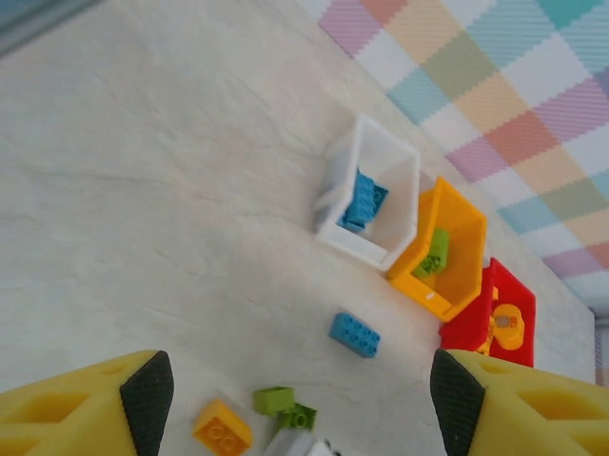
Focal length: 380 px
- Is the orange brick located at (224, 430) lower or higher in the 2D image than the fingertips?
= Lower.
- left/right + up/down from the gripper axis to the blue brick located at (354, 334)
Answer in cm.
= right by 6.8; down by 24.6
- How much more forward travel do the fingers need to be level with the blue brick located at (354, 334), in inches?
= 11.3
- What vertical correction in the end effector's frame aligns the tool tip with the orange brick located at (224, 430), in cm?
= down by 24.6
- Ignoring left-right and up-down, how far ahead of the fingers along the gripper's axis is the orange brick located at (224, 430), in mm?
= 158
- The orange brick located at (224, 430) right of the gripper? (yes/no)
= No.
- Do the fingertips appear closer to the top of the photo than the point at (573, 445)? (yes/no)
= Yes.
